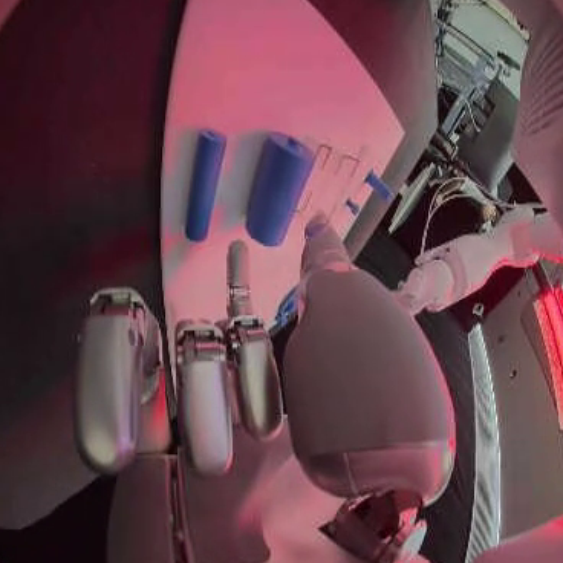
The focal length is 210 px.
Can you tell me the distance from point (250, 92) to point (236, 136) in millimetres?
22

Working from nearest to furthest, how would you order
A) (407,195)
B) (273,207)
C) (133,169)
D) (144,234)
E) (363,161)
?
(133,169) → (144,234) → (273,207) → (363,161) → (407,195)

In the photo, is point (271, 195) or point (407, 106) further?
point (407, 106)

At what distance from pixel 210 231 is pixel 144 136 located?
0.236 ft

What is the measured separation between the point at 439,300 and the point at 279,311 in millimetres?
341

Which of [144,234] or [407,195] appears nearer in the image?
[144,234]

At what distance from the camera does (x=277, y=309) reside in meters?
0.386

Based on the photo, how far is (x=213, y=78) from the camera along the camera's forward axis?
77mm

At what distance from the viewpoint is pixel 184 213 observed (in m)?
0.113

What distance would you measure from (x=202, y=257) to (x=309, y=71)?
13.1cm

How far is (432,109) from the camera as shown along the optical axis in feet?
1.120

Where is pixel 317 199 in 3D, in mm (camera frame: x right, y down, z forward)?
(35, -65, 196)

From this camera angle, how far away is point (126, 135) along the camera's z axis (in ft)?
0.215

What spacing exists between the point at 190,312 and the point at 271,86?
158 mm

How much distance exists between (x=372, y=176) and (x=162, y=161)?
276 millimetres

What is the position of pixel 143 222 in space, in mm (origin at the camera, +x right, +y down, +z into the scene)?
(-76, -27, 97)

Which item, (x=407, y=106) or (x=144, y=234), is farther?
(x=407, y=106)

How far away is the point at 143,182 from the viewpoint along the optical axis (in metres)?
0.085

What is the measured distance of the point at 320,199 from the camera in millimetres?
199

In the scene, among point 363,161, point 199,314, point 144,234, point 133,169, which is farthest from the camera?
point 363,161

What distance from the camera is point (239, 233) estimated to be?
0.545ft

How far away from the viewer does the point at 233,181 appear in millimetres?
128

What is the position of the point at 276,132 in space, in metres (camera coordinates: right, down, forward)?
(-0.004, -0.081, 0.126)
